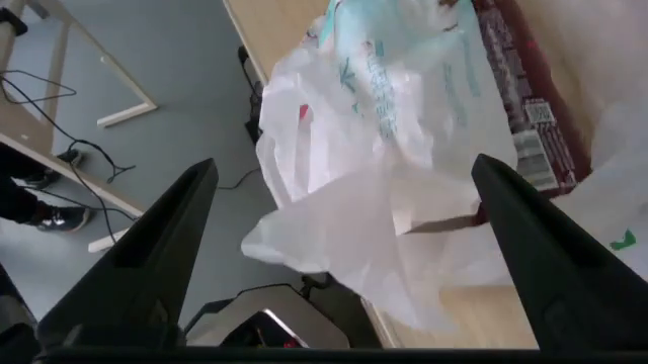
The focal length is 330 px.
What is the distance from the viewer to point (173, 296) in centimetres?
8.3

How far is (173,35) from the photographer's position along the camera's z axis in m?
1.812

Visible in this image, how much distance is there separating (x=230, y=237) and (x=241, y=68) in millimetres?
863

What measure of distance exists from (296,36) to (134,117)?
157.3cm

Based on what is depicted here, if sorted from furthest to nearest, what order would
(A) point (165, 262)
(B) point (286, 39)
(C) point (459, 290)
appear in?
(B) point (286, 39) → (C) point (459, 290) → (A) point (165, 262)

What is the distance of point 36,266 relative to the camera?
4.481 feet

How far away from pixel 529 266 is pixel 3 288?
1.762 feet

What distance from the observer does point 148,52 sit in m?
1.787

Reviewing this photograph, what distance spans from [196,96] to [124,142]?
1.318ft

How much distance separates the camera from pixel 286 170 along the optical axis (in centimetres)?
20.5

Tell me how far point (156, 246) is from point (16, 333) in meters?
0.430

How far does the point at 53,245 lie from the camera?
4.579ft

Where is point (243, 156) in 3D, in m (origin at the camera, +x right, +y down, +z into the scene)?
(-0.336, -0.121, 1.394)

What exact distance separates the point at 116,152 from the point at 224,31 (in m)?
0.834

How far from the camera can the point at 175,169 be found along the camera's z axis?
4.654 feet

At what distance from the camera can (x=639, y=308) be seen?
6.4cm

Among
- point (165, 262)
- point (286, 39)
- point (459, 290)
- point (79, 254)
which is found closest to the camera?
point (165, 262)

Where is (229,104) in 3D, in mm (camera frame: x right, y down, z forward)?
(-435, -375, 1529)

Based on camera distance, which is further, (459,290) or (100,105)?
(100,105)

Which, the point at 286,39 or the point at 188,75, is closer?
the point at 286,39

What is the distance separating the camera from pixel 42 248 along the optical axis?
1398mm

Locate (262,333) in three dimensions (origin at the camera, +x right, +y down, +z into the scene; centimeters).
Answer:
(-16.5, 41.1, 90.5)

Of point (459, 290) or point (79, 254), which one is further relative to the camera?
point (79, 254)
